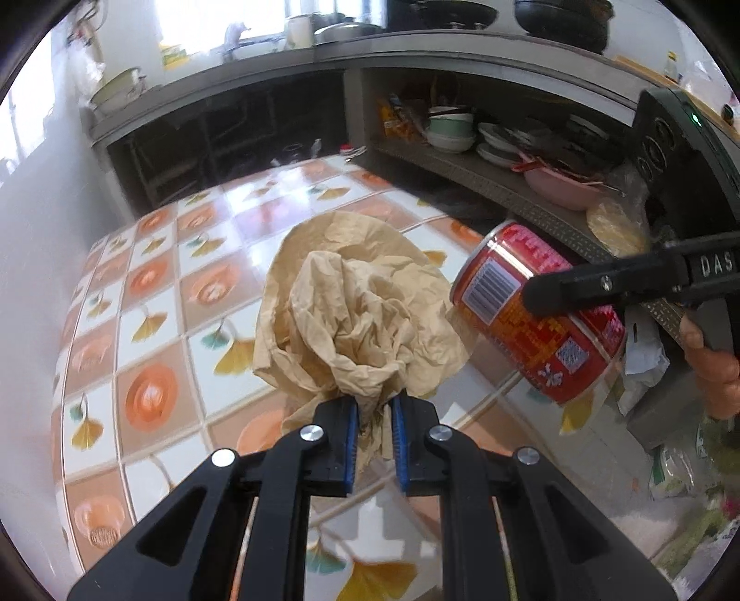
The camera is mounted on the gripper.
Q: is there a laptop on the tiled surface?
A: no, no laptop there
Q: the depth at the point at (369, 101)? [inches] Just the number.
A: 33.6
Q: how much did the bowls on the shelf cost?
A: can't tell from a photo
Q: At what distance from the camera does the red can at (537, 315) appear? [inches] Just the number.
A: 4.5
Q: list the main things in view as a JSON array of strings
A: ["crumpled brown paper", "red can", "black gripper jaws", "second black gripper", "hand", "tiled tabletop", "shelf", "bowls", "pink basin", "dark pots", "window"]
